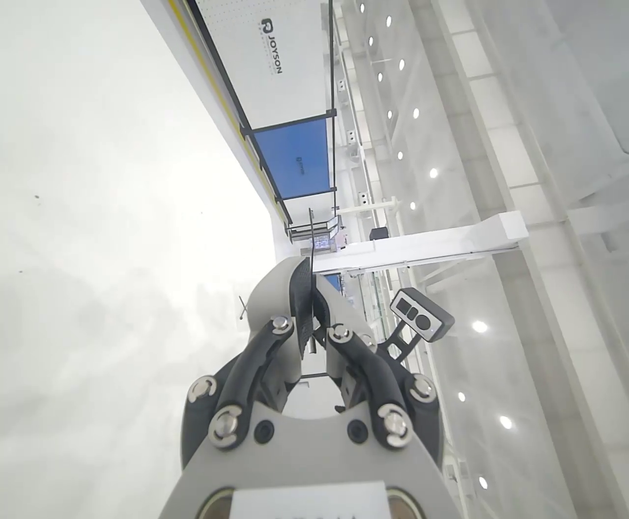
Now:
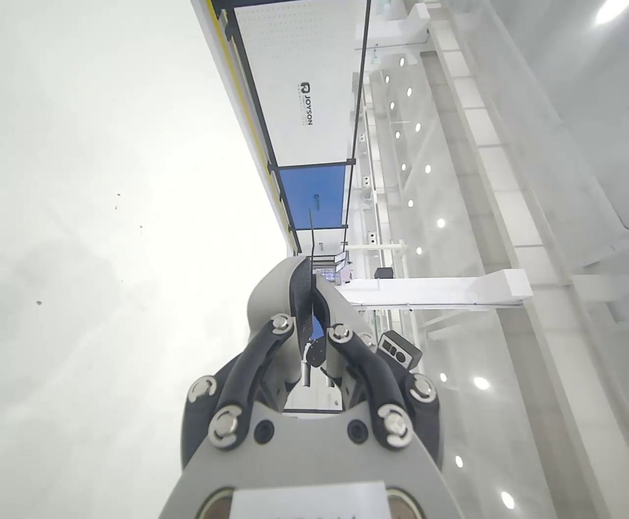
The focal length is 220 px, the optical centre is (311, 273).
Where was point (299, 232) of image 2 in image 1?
[286, 201]
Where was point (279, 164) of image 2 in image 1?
[253, 126]
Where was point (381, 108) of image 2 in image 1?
[359, 46]
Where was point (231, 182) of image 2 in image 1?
[179, 143]
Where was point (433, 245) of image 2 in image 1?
[426, 198]
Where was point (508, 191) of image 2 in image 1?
[501, 128]
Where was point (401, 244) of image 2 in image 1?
[393, 201]
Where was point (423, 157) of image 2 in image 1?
[410, 100]
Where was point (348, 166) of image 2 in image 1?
[328, 119]
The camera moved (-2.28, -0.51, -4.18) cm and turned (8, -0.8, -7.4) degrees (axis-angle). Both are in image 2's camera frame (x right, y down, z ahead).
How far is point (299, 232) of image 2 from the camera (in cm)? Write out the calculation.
Same point in image 1: (286, 201)
Lens distortion: small
Without the rotation = (286, 201) rotated by (-8, 0.8, 7.4) degrees = (297, 231)
Disparity in x = 297 - 299 = -2 px, too small to triangulate
Depth by eye: about 369.0 cm
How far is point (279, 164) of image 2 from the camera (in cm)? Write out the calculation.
Same point in image 1: (253, 126)
Lens distortion: small
Without the rotation = (253, 126) rotated by (-8, 0.8, 7.4) degrees = (277, 162)
Disparity in x = 277 - 279 = -2 px, too small to triangulate
Depth by eye: about 258.1 cm
